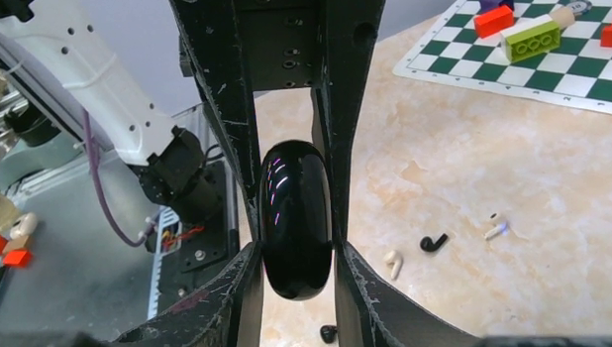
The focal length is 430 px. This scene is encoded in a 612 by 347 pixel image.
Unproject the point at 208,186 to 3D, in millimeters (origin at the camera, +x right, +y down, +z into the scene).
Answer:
(-136, 19, 601)

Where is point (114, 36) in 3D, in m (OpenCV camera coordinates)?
(-0.332, -0.238, 0.754)

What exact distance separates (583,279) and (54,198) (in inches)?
34.64

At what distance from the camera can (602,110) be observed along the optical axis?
48.3 cm

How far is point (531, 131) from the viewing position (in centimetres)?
50.5

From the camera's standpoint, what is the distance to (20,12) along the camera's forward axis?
376 millimetres

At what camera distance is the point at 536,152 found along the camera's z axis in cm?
48.2

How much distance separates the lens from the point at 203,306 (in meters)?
0.087

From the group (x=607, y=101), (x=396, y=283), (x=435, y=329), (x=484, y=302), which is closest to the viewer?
(x=435, y=329)

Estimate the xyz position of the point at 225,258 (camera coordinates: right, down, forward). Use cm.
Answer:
(-10.5, 11.1, 55.7)

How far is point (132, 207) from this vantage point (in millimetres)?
717

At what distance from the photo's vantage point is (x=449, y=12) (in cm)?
74.1

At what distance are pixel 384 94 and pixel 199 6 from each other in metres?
0.566

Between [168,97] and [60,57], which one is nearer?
[60,57]

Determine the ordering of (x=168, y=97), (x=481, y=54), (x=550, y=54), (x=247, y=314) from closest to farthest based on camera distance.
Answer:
1. (x=247, y=314)
2. (x=550, y=54)
3. (x=481, y=54)
4. (x=168, y=97)

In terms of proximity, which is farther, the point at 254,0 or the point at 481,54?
the point at 481,54

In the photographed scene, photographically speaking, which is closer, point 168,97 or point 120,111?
point 120,111

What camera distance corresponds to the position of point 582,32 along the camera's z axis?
0.579 metres

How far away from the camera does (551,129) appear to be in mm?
496

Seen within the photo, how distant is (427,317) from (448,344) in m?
0.017

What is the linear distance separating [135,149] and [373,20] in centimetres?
42.0

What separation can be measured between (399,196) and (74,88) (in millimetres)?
376
